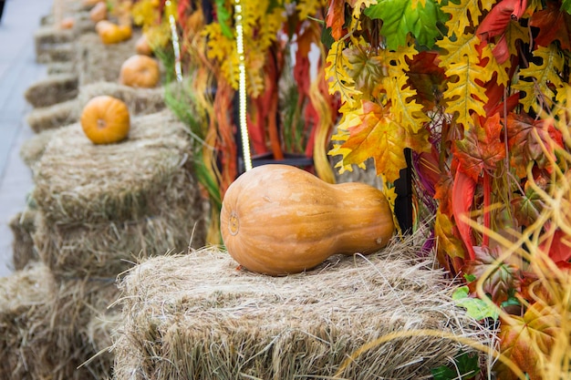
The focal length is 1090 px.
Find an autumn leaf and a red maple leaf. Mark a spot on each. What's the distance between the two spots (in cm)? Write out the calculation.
Autumn leaf: at (380, 141), depth ≈ 191.7 cm
Red maple leaf: at (481, 148), depth ≈ 179.6 cm
Difference in the image plane ≈ 15.6 cm
Depth difference = 191.7 − 179.6 = 12.1 cm
Total distance = √(difference in the image plane² + depth difference²) = √(15.6² + 12.1²) = 19.7 cm
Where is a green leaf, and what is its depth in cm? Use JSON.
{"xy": [474, 304], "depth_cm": 178.0}
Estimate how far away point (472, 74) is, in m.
1.77
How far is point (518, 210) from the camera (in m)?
1.76
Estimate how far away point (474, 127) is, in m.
1.80
